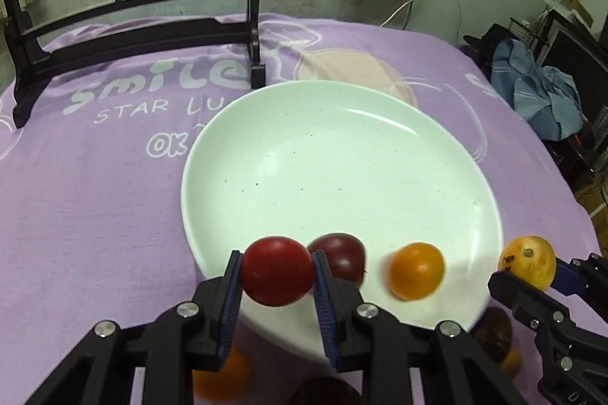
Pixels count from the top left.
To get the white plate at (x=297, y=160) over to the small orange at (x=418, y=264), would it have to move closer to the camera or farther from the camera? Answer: closer
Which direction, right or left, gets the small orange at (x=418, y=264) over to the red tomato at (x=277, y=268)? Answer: left
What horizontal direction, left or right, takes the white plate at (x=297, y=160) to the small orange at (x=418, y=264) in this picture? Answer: right
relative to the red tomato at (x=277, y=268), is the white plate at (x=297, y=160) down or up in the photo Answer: up
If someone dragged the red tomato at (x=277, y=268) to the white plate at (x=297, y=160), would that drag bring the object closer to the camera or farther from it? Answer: farther
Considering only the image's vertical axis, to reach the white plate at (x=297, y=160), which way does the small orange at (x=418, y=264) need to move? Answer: up
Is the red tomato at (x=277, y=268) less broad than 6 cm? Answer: yes
